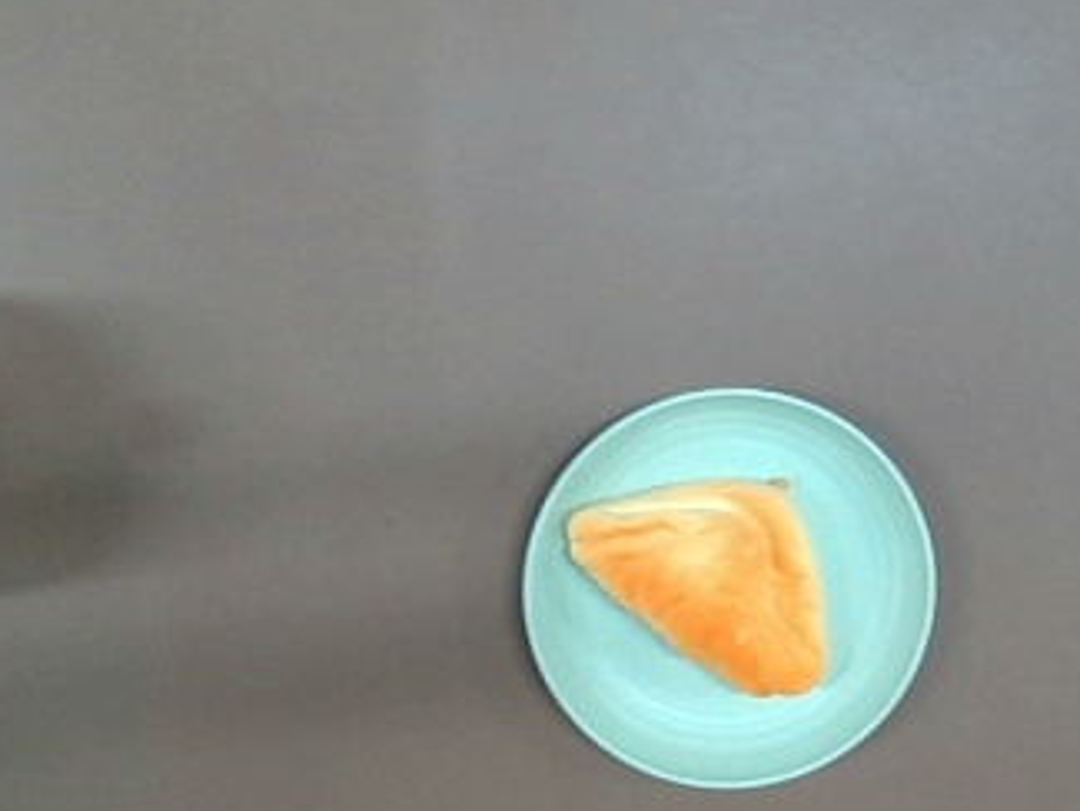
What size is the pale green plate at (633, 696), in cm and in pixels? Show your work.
Real size ≈ 20.3 cm
Opposite edges: (523, 588), (935, 588)
Size in pixels = 935 − 523 = 412 px
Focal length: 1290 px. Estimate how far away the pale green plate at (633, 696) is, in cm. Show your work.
Distance = focal length × real size ÷ size in pixels = 1290 × 20.3 ÷ 412 = 63.6 cm
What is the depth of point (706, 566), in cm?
60.4
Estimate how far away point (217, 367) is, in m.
0.621
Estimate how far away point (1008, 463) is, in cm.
64.2
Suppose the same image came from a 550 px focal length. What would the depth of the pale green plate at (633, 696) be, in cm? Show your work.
Distance = focal length × real size ÷ size in pixels = 550 × 20.3 ÷ 412 = 27.1 cm
